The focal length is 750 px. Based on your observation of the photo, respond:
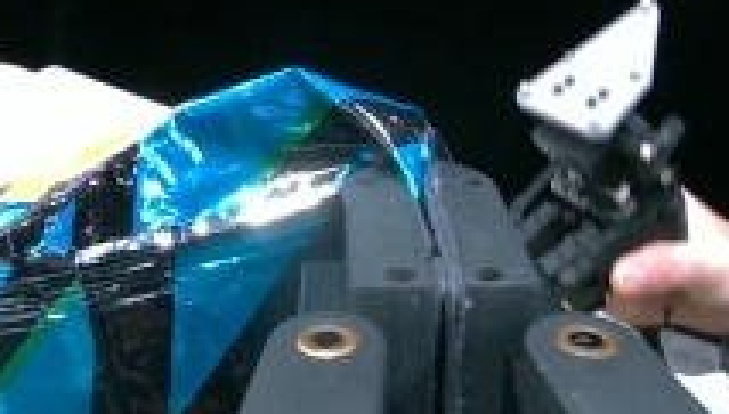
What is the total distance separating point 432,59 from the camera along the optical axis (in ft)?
4.248

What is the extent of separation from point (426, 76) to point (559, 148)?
3.182 feet

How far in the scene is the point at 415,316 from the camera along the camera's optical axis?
79 millimetres

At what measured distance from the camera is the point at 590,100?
0.338 meters

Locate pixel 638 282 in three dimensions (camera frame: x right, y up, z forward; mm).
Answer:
(119, -33, 328)

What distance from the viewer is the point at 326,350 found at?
0.071m

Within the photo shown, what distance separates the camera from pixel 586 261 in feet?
1.125

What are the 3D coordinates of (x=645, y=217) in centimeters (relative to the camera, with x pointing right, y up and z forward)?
(12.8, -0.4, 34.4)

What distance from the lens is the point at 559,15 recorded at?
3.944ft

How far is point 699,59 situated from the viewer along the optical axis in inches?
46.14

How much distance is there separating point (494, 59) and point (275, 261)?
3.942 feet

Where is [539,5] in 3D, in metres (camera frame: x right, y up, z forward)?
(0.283, 0.329, 1.204)

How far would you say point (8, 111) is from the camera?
0.556m

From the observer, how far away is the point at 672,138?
1.146 feet

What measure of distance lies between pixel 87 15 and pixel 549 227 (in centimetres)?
132.6

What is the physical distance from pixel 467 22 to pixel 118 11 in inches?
27.09
